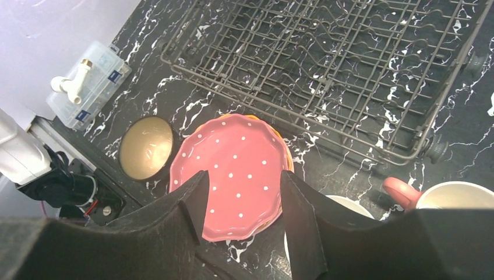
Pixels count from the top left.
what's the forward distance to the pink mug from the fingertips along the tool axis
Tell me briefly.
Still 48 mm.
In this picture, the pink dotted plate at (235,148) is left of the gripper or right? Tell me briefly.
Left, no doubt.
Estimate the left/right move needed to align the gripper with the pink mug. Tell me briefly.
Just about 228 mm to the right.
